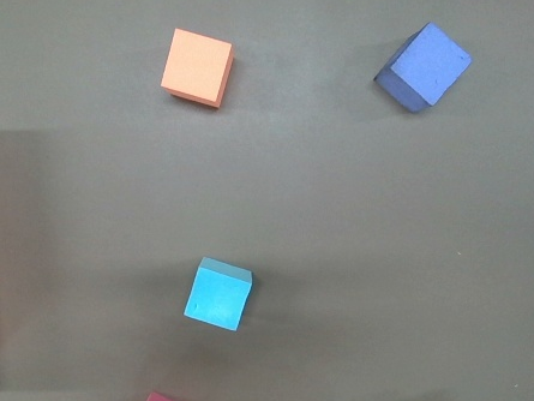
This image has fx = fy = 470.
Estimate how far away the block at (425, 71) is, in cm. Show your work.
True size: about 6.3 cm
Edges: (399, 48), (446, 89)
Apparent size = sqrt((446 - 399)^2 + (89 - 48)^2) = 62 px
Distance from the camera = focal length * true size / apparent size = 470 * 6.3 / 62 = 47.8 cm
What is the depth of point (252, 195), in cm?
55.4
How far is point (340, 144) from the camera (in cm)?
54.0
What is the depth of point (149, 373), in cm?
59.5
